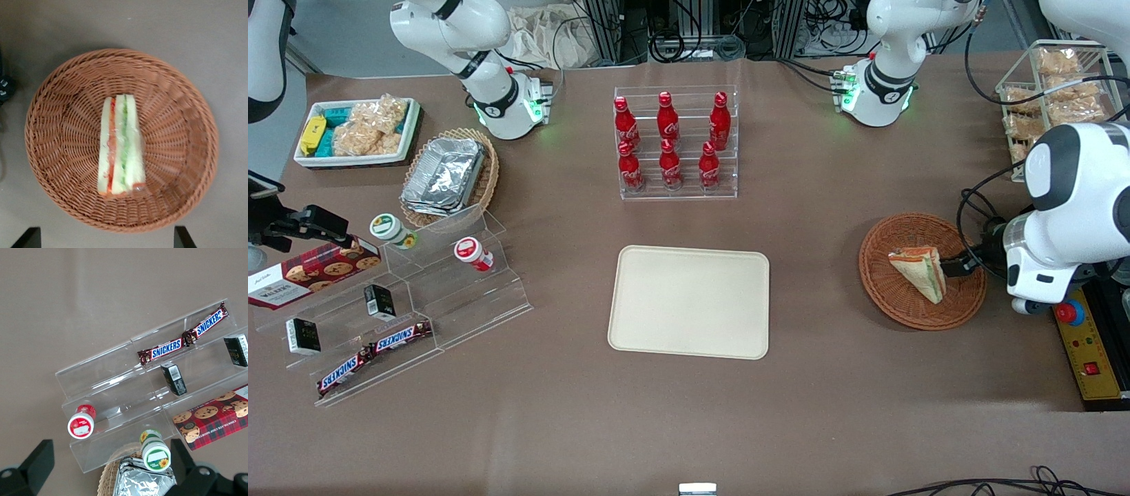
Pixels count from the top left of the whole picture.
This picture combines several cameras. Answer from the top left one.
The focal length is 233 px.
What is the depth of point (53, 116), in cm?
37.1
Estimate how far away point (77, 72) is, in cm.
32.8
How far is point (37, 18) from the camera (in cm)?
35.2
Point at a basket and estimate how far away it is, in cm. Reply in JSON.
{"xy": [66, 188], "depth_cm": 40.2}
